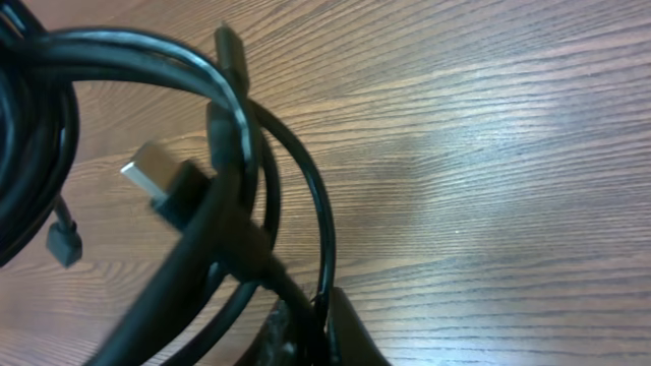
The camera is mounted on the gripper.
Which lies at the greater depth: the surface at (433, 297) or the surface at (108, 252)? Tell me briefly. The surface at (108, 252) sits farther back.
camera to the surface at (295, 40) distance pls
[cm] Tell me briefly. That's 35.7 cm.
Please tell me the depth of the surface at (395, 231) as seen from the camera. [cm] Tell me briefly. It's about 30.5 cm away.
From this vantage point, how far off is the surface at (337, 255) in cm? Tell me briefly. It's about 33.1 cm away.
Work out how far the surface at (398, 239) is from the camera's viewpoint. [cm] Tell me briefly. Depth: 30.4 cm.
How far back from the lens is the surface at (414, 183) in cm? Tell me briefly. Maybe 29.9 cm.
